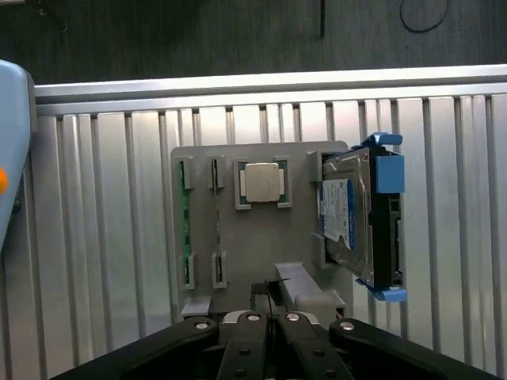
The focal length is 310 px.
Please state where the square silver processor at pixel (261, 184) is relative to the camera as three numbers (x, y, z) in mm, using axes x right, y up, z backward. (10, 11, -351)
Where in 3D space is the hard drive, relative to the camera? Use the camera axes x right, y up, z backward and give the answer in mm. (81, 5, -231)
